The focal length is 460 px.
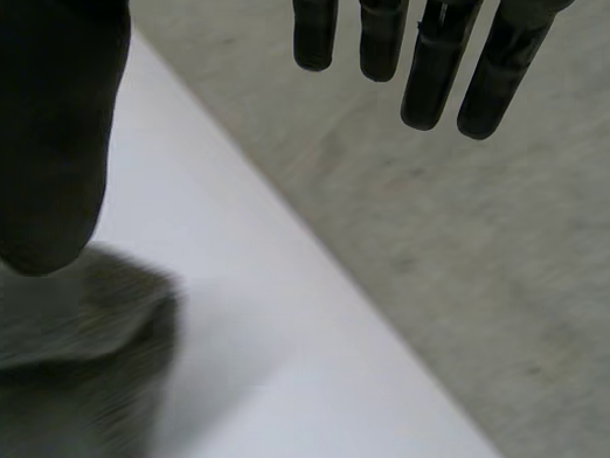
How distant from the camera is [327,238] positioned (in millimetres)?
656

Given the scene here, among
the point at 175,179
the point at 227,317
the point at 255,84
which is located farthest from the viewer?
the point at 255,84

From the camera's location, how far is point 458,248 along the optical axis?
0.589 metres

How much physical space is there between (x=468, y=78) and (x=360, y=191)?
0.195 metres

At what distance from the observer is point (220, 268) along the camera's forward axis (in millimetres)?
432

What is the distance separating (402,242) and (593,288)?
0.225 metres

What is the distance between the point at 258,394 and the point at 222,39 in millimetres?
544

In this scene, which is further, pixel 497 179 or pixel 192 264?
pixel 497 179

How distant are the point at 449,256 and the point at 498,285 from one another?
6.8 centimetres

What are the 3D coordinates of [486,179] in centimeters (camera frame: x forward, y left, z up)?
(56.9, -22.4, 6.1)

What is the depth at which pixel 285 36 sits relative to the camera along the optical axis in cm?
65.2

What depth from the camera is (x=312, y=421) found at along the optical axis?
0.375m

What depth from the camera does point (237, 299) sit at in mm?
418

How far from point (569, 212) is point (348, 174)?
0.273 metres

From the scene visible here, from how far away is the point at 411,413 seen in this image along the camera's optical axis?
504 millimetres

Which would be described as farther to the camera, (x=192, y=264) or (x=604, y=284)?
(x=604, y=284)

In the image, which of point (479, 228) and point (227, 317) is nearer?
point (227, 317)

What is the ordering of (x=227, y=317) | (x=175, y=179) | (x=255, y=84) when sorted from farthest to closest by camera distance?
1. (x=255, y=84)
2. (x=175, y=179)
3. (x=227, y=317)

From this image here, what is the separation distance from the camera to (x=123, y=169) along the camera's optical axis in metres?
0.428

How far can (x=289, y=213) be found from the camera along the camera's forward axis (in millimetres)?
661

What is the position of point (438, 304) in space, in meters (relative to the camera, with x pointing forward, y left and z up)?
(0.605, -0.174, -0.098)

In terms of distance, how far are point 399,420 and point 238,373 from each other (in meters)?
0.208

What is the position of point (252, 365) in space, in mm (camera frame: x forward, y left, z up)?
(372, 42, -109)
